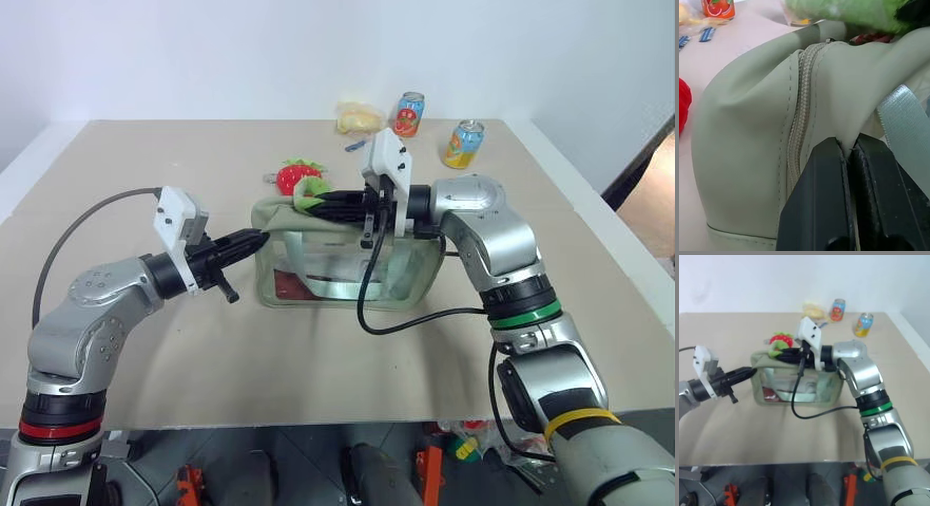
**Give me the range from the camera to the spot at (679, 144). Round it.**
30 cm from the camera.

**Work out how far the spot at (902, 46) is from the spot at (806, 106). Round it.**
Estimated: 4 cm.

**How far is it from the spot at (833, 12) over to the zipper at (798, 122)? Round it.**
Best guess: 5 cm.

